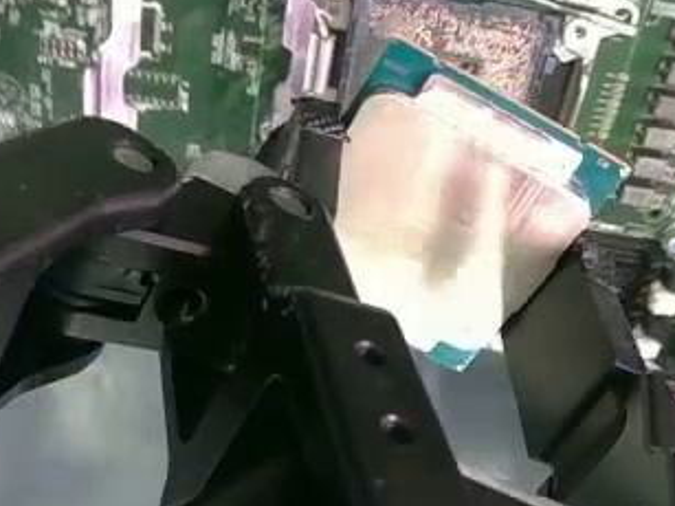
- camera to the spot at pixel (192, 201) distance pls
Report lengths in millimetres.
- Approx. 112 mm
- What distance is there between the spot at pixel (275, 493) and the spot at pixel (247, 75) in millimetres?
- Approx. 206 mm
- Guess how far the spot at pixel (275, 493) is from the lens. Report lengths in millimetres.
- Approx. 75 mm
